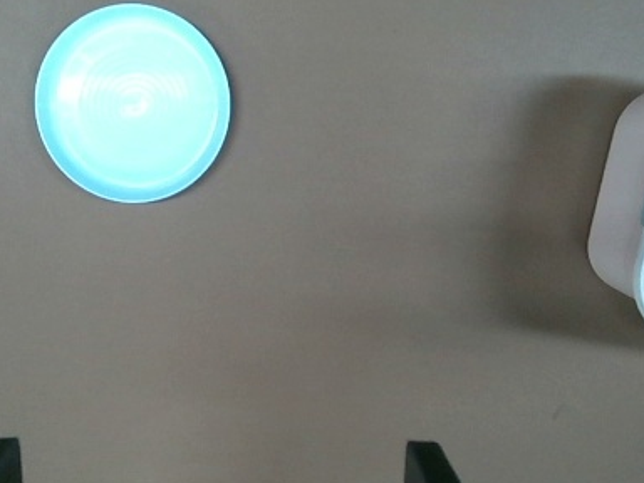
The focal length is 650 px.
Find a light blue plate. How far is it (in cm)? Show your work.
Location: (131, 83)
Opposite edges: (133, 4), (133, 202)
Apparent size = 202 - 4 = 198 px
Real size ~ 18.4 cm
Distance from the camera = focal length * real size / apparent size = 650 * 18.4 / 198 = 60.4 cm
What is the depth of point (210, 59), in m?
0.606
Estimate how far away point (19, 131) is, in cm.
63.3
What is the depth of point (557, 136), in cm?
62.8
